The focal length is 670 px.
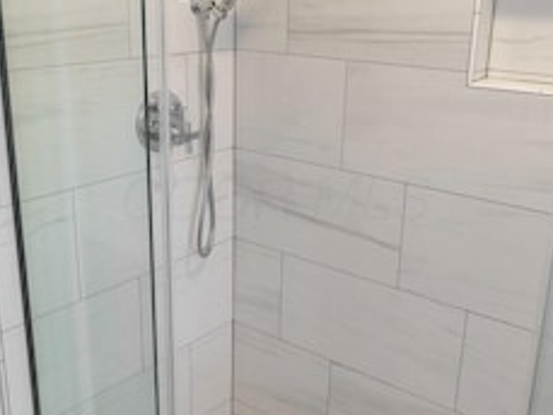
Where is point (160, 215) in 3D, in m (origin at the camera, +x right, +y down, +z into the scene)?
(-0.25, 0.02, 1.43)

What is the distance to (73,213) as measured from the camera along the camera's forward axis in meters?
1.53

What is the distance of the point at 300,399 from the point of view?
2.14 meters

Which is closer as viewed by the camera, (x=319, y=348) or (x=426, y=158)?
(x=426, y=158)

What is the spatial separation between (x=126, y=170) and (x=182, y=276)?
2.10 feet

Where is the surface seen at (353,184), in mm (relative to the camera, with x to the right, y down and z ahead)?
(211, -63, 1832)

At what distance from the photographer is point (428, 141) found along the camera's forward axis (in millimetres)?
1667

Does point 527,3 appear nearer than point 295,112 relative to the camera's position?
Yes

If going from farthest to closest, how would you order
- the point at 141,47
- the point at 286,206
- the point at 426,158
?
the point at 286,206 → the point at 426,158 → the point at 141,47

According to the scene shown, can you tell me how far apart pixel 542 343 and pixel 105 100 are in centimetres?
104

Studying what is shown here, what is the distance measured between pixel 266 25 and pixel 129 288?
2.73 ft

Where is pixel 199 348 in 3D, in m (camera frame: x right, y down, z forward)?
(-0.25, 0.45, 2.15)

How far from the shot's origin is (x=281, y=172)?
1971 millimetres

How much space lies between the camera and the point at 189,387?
2.16 meters

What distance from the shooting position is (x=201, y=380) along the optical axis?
2193 millimetres

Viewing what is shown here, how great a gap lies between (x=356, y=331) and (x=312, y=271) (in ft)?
0.71

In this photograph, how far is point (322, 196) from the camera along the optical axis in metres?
1.90

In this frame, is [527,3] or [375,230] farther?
[375,230]

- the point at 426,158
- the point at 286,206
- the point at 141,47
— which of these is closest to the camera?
the point at 141,47

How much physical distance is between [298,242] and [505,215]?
2.09 ft

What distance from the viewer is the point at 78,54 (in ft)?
4.64

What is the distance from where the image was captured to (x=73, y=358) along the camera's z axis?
64.1 inches

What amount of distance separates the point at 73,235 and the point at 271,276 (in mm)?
724
